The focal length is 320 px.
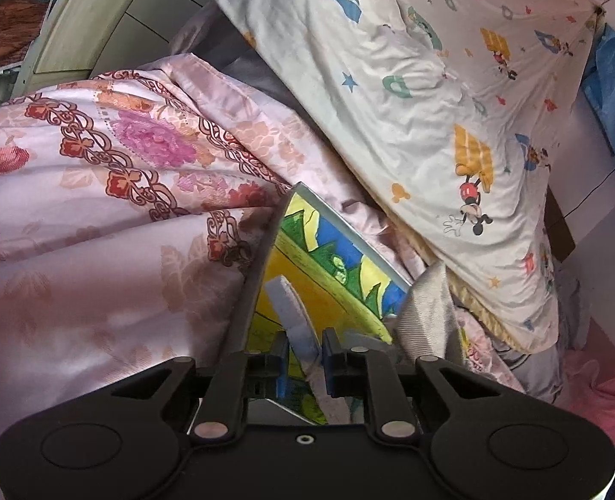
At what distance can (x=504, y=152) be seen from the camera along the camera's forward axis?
55.5 cm

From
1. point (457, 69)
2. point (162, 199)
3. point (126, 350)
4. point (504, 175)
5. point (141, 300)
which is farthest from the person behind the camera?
point (457, 69)

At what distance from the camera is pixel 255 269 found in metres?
0.231

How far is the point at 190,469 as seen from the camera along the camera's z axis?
4.5cm

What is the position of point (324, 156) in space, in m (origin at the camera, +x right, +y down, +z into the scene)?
(0.024, -0.134, 0.443)

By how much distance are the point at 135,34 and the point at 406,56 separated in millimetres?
736

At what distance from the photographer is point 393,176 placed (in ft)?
1.470

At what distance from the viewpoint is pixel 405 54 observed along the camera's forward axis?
45.9 cm

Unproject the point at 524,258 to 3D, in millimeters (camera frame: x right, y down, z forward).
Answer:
(430, 14, 525)

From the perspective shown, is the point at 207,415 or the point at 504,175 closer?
the point at 207,415

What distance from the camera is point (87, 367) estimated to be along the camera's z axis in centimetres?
10.9

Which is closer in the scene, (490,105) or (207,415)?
(207,415)

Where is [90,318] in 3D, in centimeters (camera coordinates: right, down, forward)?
(-10.2, 3.1, 12.2)

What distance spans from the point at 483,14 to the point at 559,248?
1.152m

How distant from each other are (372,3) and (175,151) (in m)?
0.448

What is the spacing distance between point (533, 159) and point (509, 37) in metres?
0.455

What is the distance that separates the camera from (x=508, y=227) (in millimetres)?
509

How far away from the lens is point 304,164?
1.371 ft

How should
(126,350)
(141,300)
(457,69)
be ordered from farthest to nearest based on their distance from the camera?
(457,69) → (141,300) → (126,350)

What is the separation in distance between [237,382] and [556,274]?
1370mm

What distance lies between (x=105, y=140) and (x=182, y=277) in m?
0.133

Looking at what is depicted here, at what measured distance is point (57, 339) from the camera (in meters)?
0.103

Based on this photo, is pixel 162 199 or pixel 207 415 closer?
pixel 207 415
